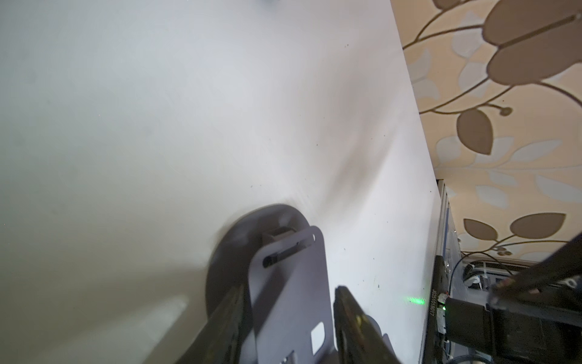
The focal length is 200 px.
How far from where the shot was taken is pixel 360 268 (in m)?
0.199

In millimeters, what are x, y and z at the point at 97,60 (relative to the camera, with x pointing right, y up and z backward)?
(-71, 42, -74)

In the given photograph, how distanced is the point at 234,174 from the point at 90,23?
0.075m

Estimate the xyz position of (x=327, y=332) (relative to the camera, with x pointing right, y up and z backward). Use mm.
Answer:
(22, -84, -121)

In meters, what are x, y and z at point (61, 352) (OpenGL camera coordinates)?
(-0.073, -0.051, -0.065)

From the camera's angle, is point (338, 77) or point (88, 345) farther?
point (338, 77)

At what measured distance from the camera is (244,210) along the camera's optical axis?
0.113 m

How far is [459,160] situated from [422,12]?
32.0cm

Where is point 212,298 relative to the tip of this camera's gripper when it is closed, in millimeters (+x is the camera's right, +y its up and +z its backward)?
(-38, -2, -2)

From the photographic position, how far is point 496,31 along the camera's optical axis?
1.158 feet

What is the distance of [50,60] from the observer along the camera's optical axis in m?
0.067

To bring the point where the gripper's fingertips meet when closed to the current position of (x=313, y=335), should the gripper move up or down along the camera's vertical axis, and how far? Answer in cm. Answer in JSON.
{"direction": "down", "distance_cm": 3.1}

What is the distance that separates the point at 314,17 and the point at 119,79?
0.162 m

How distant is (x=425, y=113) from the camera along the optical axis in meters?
0.480

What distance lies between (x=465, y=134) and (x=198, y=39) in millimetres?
573

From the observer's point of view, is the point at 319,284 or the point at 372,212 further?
the point at 372,212

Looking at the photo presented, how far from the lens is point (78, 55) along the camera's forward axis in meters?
0.071

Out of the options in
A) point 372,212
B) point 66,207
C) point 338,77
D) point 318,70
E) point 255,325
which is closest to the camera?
point 66,207

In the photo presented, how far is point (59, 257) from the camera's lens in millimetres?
66

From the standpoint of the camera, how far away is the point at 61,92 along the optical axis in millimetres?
68

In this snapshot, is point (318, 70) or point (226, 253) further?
point (318, 70)

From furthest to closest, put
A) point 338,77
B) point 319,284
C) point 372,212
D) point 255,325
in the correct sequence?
point 372,212, point 338,77, point 319,284, point 255,325

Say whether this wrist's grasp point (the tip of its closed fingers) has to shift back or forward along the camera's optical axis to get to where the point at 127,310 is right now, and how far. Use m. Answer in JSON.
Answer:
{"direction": "back", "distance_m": 0.019}

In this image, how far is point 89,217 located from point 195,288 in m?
0.049

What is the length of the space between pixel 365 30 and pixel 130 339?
0.328 metres

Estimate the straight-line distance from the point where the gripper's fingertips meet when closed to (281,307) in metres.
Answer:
0.011

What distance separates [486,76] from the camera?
391 mm
